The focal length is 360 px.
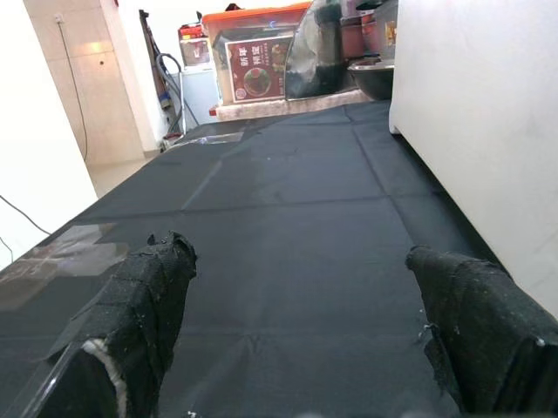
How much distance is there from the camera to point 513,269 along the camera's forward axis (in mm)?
217

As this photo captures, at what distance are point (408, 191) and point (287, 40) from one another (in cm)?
75.4

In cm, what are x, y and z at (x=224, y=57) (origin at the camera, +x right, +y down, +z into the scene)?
(-16.8, -43.3, 100.6)

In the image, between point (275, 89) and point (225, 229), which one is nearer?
point (225, 229)

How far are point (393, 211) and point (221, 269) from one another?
0.551 feet

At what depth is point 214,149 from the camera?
62.1cm

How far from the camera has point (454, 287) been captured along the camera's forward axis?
0.264ft

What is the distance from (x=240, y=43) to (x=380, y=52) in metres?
0.38

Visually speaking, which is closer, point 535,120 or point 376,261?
point 535,120

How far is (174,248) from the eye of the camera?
0.298ft

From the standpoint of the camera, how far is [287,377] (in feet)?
0.61

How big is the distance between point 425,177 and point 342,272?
0.19m

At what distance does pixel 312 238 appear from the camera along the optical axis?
31.4 cm

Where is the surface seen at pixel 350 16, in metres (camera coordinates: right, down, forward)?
(0.185, -0.536, 0.975)

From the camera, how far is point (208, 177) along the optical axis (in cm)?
49.4

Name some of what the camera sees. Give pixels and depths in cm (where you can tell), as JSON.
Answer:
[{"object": "dark bowl", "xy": [375, 77], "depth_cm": 76.1}, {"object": "white tabletop", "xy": [471, 113]}]

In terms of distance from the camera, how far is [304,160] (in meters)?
0.50
